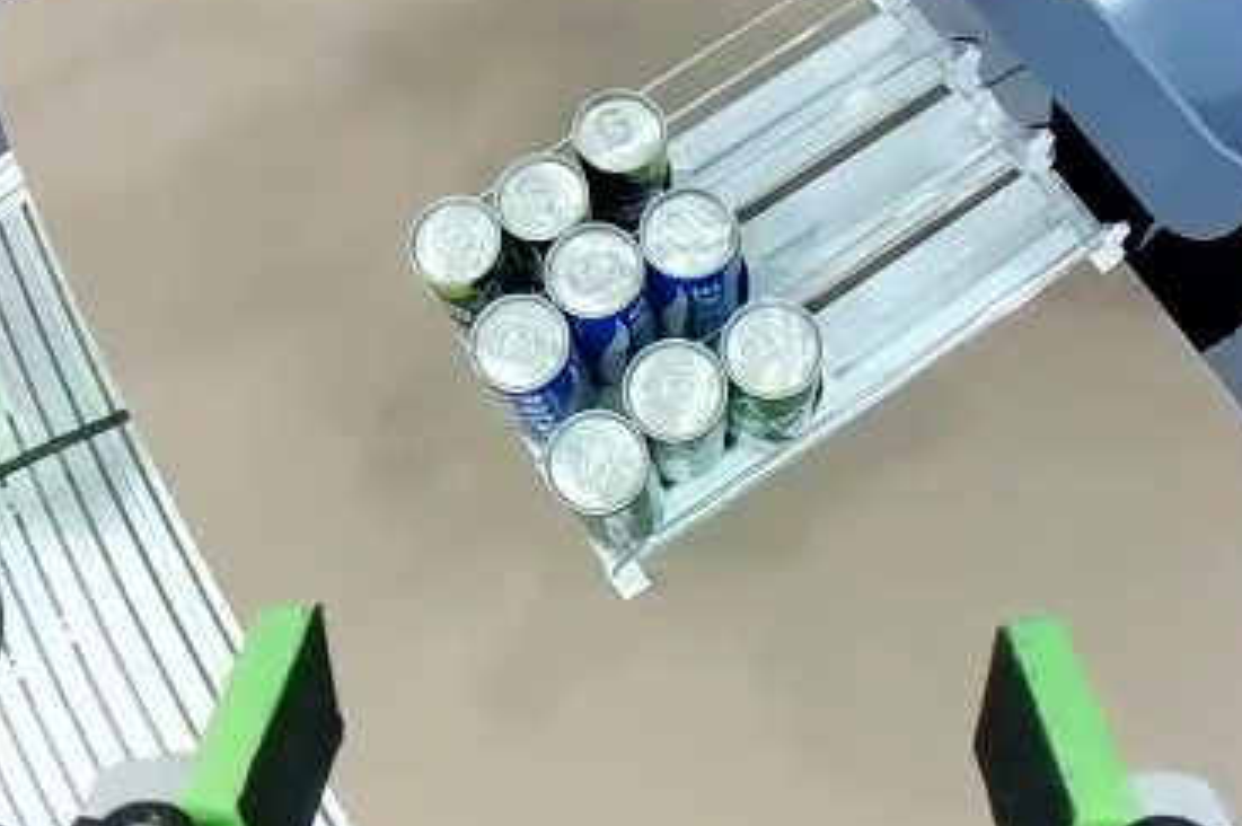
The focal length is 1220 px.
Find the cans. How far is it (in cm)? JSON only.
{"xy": [597, 330], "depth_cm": 63.2}
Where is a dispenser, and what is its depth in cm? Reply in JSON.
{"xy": [895, 160], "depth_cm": 77.4}
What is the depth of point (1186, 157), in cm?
45.7
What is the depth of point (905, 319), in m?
0.74
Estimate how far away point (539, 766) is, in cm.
67.9
